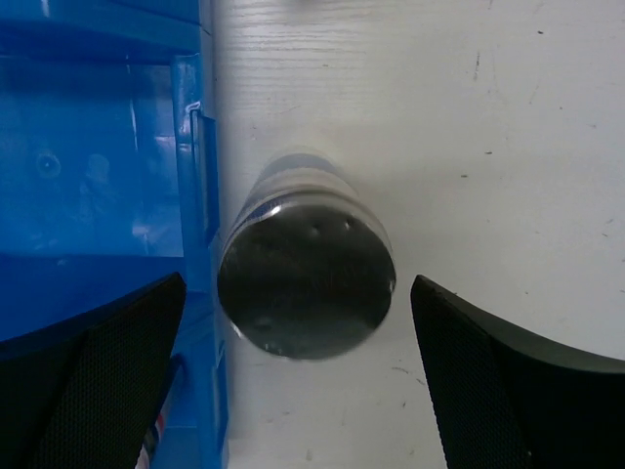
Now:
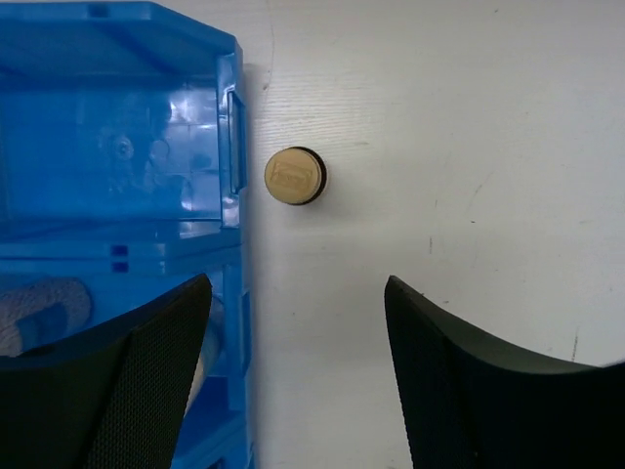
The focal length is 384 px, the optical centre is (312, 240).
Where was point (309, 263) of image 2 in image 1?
[301, 87]
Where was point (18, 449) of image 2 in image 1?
on the gripper
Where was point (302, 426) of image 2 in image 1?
hidden
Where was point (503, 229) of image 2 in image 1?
[582, 44]
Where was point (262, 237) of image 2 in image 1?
[231, 43]
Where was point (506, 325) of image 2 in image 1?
[562, 189]
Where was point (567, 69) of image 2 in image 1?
out of view
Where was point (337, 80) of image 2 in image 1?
out of view
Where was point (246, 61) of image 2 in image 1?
out of view
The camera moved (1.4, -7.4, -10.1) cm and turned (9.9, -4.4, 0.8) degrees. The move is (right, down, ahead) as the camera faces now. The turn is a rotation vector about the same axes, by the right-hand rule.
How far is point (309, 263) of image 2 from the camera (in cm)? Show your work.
Same point in image 1: (301, 87)
Lens distortion: small
With the camera's turn undone = (301, 87) rotated by (-9.9, 4.4, -0.8) degrees = (329, 160)
Parallax in y = 160 - 263 = -103 px
Pixels from centre = 160 - 240 = -80 px
Depth = (focal length * move down - pixels from centre * move ahead) / parallax = (384 * (-7.4) - (-80) * (-10.1)) / (-103) = (-2841.6 - 808) / (-103) = -3649.6 / (-103) = 35.4 cm
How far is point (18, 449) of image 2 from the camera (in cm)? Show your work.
Same point in image 1: it moves with the camera, so can't triangulate
Depth by eye ≈ 5.8 cm
